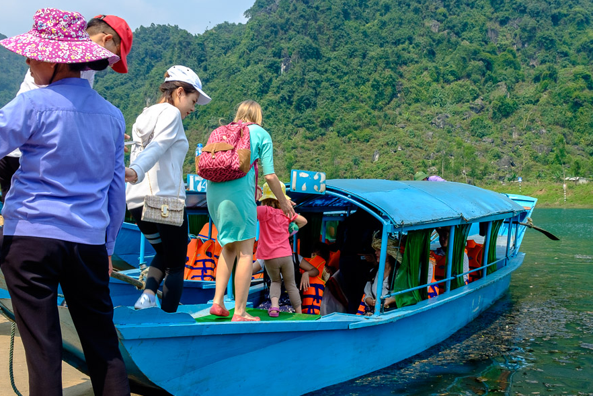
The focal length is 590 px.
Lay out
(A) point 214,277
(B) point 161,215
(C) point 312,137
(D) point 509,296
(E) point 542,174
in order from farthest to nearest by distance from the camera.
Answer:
1. (C) point 312,137
2. (E) point 542,174
3. (D) point 509,296
4. (A) point 214,277
5. (B) point 161,215

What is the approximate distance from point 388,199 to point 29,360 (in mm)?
3863

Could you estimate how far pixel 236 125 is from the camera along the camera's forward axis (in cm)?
448

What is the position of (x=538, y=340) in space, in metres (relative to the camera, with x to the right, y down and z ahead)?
(3.10, 1.82, 7.35)

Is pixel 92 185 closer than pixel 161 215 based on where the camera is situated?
Yes

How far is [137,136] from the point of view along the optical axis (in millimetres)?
4105

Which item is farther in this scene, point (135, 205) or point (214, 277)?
point (214, 277)

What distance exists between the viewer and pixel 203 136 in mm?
81245

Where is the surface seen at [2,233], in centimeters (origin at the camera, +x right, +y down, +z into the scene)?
(-134, 16, 280)

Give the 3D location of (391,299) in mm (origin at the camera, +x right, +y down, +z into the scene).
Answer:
(973, 1034, 5985)

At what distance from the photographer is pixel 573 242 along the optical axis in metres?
19.9

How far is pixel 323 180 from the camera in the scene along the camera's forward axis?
547 cm

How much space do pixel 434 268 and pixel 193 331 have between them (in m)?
3.96

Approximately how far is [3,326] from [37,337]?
3.87 meters

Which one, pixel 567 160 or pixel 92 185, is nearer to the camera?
pixel 92 185

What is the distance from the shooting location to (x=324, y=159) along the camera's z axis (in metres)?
74.1

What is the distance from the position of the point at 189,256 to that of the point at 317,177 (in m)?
2.57

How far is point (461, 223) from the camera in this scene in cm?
669

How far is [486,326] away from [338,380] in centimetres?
365

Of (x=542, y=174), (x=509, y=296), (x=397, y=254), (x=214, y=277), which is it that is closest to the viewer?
(x=397, y=254)

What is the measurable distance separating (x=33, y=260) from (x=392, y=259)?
14.4ft

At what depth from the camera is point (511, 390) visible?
5.52 meters

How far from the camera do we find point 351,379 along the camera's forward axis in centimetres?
535
